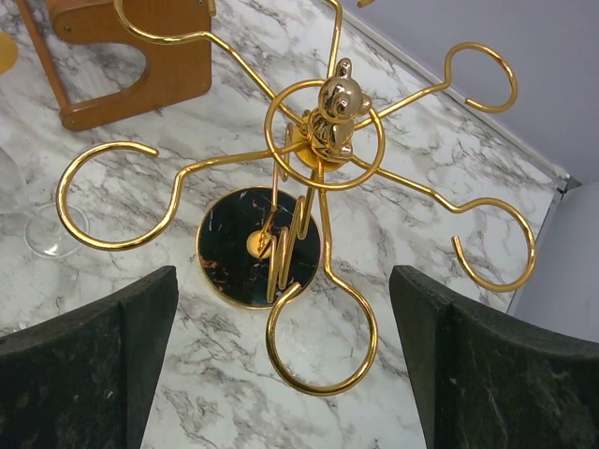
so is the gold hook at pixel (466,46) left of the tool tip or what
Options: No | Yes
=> No
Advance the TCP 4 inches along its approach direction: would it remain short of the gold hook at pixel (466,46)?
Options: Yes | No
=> Yes
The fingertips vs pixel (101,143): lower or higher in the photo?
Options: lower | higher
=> lower
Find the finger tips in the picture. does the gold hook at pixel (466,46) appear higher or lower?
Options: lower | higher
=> higher
